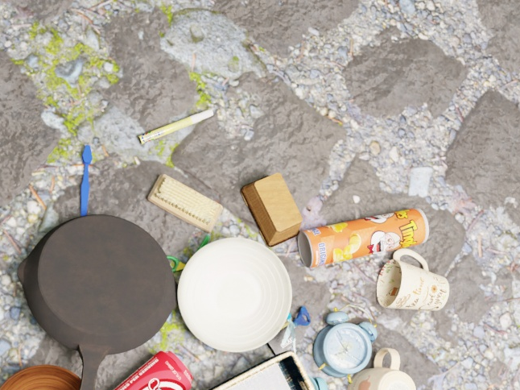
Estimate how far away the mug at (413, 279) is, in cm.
124.2
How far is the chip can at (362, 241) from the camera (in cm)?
122.9
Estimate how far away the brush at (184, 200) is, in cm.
118.8
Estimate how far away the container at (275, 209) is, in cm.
120.6
